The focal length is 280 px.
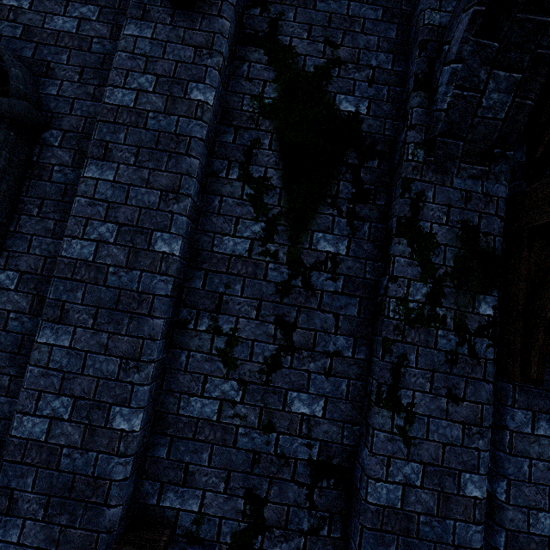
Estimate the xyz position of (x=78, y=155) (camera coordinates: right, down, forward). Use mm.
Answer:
(-2011, -1228, 2816)

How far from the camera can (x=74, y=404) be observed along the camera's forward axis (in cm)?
225

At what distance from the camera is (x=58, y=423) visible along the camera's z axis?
2.23 m

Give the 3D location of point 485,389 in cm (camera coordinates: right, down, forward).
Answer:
(178, 97, 231)

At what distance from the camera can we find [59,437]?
2213mm

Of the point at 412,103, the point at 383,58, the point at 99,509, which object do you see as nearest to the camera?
the point at 99,509

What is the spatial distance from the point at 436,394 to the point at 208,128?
3.15 m

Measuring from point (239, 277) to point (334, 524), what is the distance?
2.37 meters

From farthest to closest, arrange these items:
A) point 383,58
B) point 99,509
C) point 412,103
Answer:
1. point 383,58
2. point 412,103
3. point 99,509

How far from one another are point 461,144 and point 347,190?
1071 millimetres

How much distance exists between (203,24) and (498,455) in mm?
4756

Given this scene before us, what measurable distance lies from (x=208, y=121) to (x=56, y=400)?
2766 millimetres

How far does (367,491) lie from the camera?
222 centimetres

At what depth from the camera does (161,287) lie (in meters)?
2.38

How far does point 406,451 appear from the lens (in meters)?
2.24

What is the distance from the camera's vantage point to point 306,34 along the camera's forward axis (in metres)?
3.04

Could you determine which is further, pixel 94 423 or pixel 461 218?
pixel 461 218

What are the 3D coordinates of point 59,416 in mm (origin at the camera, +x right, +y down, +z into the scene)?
(-1748, 1148, 2232)

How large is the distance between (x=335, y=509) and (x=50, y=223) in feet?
12.5

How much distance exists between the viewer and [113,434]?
7.29 feet

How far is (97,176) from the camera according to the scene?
2.49m

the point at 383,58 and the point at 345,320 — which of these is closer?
the point at 345,320
